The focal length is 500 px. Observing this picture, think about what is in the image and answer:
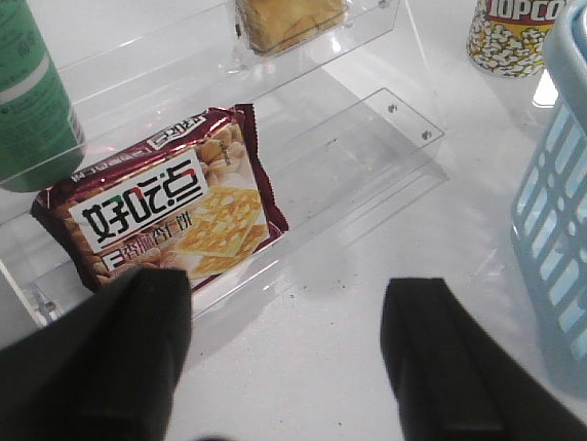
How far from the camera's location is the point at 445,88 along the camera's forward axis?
0.525 m

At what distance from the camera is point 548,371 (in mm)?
361

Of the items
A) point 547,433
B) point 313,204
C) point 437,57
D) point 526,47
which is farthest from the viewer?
point 437,57

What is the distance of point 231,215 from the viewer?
35.2 cm

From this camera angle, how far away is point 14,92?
0.260m

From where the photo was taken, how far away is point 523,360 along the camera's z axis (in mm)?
366

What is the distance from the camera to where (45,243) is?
0.414 metres

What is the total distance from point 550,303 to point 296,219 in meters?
0.200

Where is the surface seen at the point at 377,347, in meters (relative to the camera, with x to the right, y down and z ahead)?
(0.060, 0.091, 0.368)

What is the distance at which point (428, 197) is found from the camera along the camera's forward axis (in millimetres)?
445

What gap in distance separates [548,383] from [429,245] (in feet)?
0.417

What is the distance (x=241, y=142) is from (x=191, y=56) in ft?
0.890

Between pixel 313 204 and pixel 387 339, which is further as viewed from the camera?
pixel 313 204

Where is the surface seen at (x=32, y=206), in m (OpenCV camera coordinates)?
(-0.148, -0.008, 0.286)

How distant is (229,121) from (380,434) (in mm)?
223

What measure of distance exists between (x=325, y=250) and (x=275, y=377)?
109 mm

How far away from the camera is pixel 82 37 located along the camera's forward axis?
22.47 inches

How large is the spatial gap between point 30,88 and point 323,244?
241 mm

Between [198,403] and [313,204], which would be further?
[313,204]

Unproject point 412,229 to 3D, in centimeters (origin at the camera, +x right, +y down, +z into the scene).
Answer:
(10.0, 0.8, 42.6)

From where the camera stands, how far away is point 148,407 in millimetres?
80

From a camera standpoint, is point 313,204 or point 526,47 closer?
point 313,204

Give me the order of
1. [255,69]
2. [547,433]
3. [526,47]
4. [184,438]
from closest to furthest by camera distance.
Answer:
[547,433] < [184,438] < [255,69] < [526,47]
